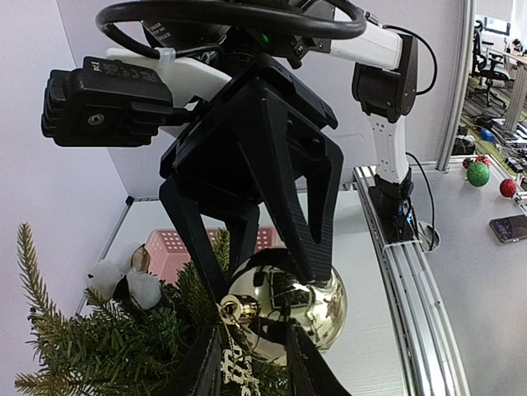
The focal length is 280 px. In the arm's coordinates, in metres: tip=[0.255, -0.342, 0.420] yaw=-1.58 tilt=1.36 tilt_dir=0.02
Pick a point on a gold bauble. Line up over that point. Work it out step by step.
Gold bauble: pixel (266, 296)
Where the gripper would land: (260, 351)
Offset right in the image: about 0.005 m
Offset up in the image: about 0.018 m
Image right, in the arm's axes = (cos(yaw), sin(yaw)) = (cos(-1.58), sin(-1.58)) = (-0.009, -1.000)
Image up, in the arm's axes = (-sin(yaw), cos(yaw)) = (1.000, -0.009)
Move = offset right * image right + offset up * image up = 0.005 * (-0.009, -1.000) + 0.018 * (1.000, -0.009) = (0.018, -0.005) m
Target = tip + move = (0.255, -0.342) + (0.018, -0.005) = (0.273, -0.347) m
Length of the move = sqrt(0.018^2 + (-0.005)^2) = 0.019 m
Lined up before the move (within 0.02 m)? 0.019 < 0.02, so yes
